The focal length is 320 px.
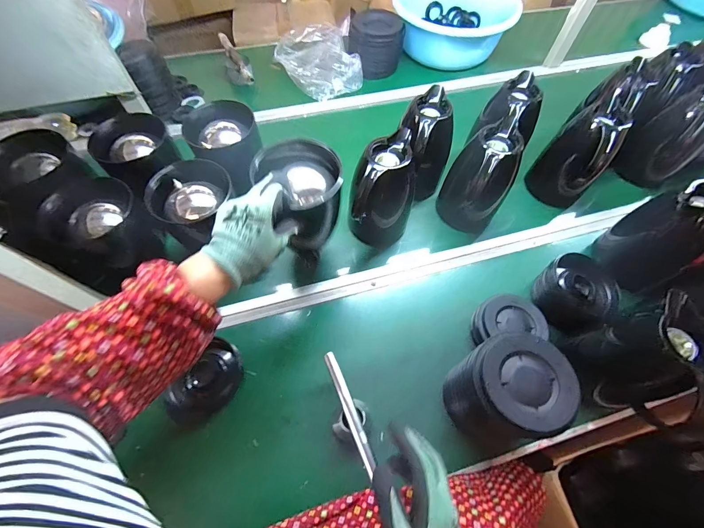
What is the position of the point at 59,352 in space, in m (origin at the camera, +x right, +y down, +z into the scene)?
(-0.252, 0.076, 0.272)

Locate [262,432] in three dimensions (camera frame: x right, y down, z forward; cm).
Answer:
(-14.4, 27.0, 50.4)

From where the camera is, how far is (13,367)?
10.04 inches

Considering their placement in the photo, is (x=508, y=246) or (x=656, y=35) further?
(x=656, y=35)

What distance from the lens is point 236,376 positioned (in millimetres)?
538

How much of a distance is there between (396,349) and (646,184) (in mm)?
759

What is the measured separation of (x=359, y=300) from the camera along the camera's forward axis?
612 millimetres

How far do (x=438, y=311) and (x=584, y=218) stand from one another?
1.407ft

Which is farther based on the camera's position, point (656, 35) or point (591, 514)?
point (656, 35)

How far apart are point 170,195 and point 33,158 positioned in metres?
0.27

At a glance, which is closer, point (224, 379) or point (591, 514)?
point (224, 379)

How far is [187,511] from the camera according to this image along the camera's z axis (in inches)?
17.57

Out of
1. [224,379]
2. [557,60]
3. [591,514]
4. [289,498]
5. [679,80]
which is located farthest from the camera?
[557,60]

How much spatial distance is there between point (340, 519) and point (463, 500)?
155 mm

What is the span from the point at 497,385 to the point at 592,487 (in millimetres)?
491

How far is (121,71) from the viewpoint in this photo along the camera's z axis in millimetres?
696

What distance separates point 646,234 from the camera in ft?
1.88

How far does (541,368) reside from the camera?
38.9 centimetres

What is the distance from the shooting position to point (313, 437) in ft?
1.64

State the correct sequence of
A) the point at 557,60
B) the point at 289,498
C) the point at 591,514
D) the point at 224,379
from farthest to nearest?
the point at 557,60
the point at 591,514
the point at 224,379
the point at 289,498

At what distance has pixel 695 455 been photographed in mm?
572

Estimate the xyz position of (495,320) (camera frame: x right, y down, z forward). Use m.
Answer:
(0.256, 0.099, 0.560)

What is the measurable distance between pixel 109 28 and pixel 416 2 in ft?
3.02
